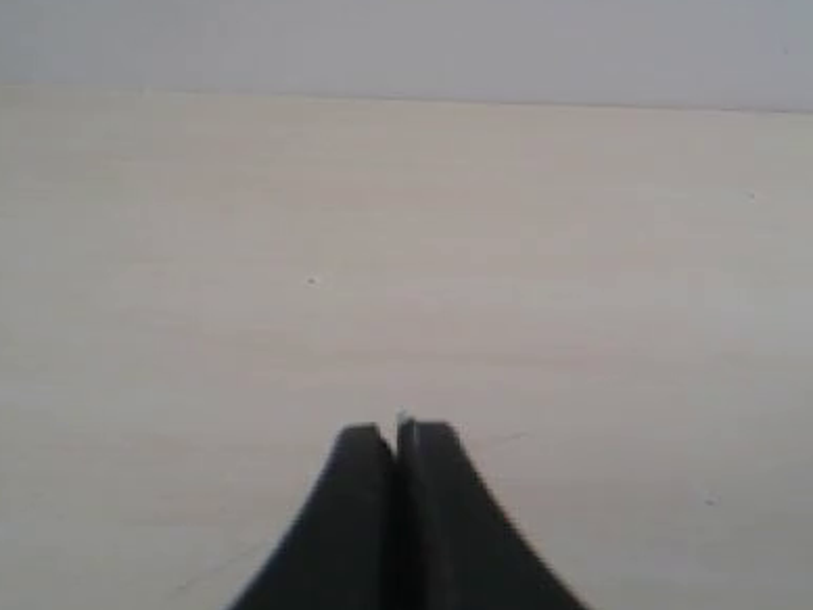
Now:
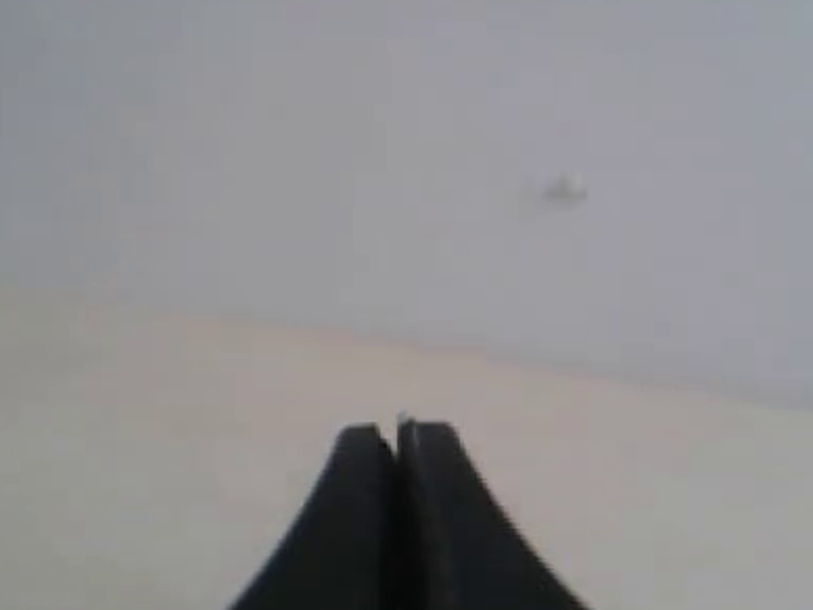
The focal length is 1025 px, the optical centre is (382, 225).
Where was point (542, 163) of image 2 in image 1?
out of view
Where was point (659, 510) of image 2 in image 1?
[790, 247]
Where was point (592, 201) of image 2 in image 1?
out of view
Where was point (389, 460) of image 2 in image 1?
on the gripper
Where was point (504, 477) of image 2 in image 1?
[623, 229]
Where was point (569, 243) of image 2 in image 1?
out of view
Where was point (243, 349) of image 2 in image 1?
[343, 131]
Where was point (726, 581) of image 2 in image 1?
out of view
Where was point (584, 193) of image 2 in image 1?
out of view
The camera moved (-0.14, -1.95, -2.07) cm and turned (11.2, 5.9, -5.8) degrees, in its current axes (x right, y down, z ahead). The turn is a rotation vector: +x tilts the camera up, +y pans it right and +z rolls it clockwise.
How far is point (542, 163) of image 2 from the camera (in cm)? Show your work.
Same point in image 1: out of view, so can't triangulate
Depth by eye ~ 67.9 cm
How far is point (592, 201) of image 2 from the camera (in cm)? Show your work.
Same point in image 1: out of view, so can't triangulate
Depth by eye ~ 68.8 cm
